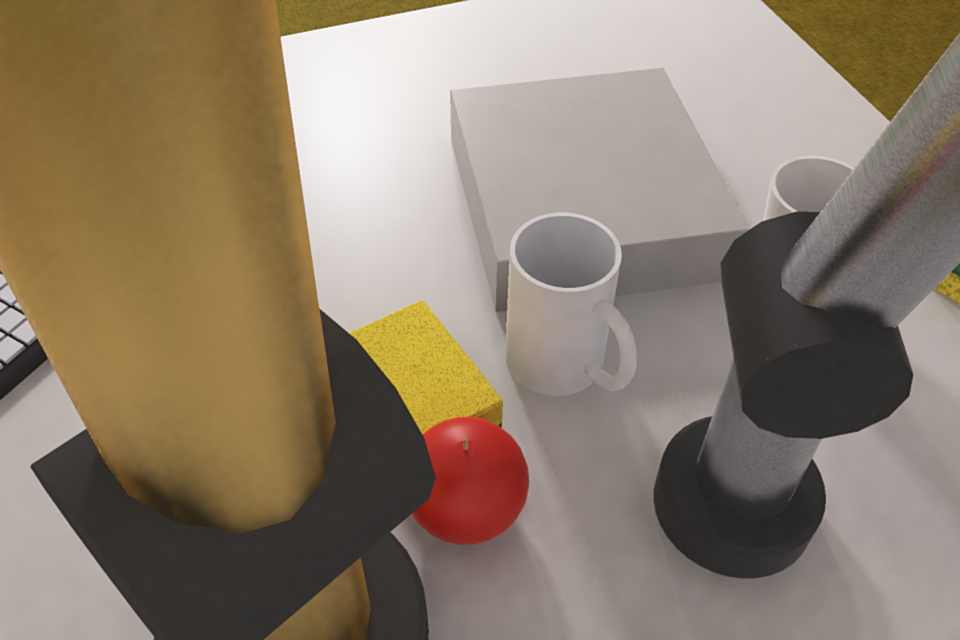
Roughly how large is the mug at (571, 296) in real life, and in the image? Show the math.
Physical span ~ 12.3 cm
Edge pixels: (571, 213), (571, 394)
Apparent span = 394 - 213 = 181 px
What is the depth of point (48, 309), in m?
0.236
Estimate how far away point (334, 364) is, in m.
0.361
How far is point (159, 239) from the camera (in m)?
0.215
